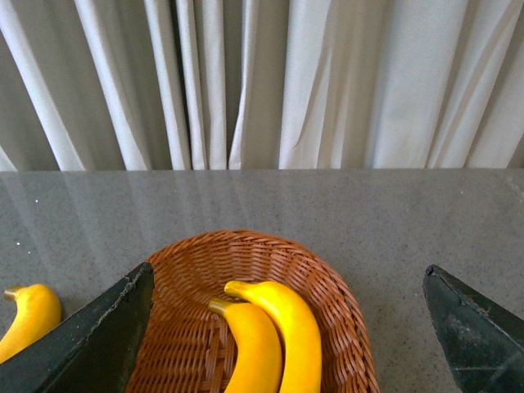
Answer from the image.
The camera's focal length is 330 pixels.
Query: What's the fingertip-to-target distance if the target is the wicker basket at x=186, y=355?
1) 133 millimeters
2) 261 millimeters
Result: 2)
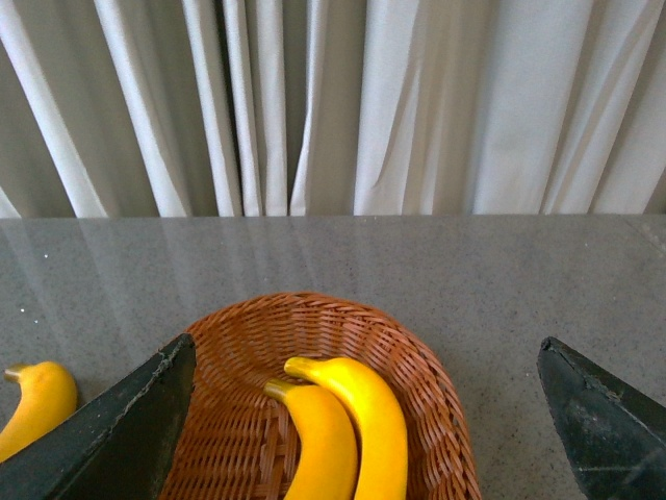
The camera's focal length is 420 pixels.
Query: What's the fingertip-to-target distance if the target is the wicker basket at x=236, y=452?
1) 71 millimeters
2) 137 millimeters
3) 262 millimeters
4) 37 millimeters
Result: 3)
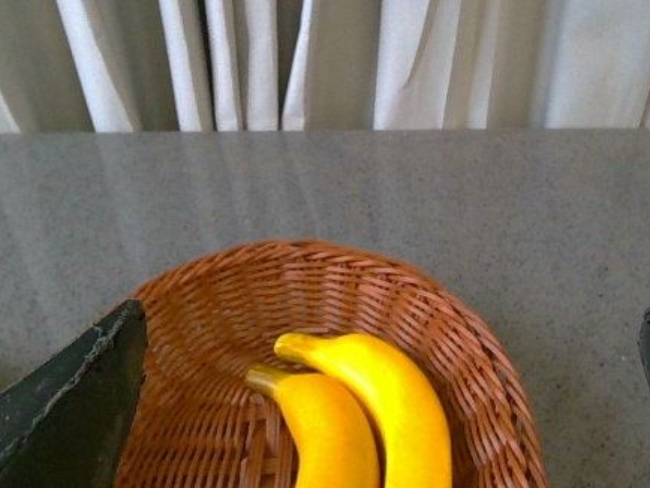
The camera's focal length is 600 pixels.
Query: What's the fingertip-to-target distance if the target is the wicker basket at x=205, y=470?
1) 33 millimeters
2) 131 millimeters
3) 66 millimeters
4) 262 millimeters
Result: 4)
